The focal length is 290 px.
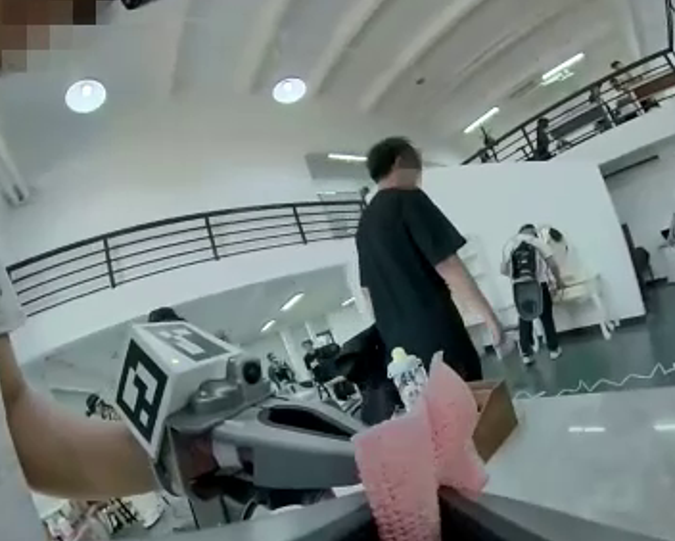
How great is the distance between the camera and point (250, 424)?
0.155m

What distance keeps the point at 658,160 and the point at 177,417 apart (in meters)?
6.151

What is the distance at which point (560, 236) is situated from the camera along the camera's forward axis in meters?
3.051

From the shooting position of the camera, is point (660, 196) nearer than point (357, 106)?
Yes

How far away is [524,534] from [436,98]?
25.313 ft

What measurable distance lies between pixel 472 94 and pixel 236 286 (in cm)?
621.4

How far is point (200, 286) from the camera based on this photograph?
13.665 ft

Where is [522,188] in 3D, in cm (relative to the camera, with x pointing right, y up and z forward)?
(242.1, 124.7, 348.0)

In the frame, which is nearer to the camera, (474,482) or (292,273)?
(474,482)

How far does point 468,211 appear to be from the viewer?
4111 millimetres

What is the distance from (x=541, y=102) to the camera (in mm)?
4854

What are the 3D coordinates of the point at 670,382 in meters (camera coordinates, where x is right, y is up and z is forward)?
(2.263, -0.642, 1.044)

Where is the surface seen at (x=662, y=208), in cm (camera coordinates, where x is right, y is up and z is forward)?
(501.6, 144.3, 292.4)

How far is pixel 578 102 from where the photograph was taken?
395.5 cm

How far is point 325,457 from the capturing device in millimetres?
137

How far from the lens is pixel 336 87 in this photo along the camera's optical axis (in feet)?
19.166

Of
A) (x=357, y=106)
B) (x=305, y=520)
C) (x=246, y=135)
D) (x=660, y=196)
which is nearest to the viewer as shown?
(x=305, y=520)

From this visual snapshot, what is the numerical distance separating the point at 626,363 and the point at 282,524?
3036mm

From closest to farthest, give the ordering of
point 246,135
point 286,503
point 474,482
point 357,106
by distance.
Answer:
1. point 474,482
2. point 286,503
3. point 246,135
4. point 357,106

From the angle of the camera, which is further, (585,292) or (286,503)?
(585,292)

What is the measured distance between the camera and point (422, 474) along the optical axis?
0.074 metres

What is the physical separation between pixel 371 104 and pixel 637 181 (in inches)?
209.16

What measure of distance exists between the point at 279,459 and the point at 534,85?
7.392m
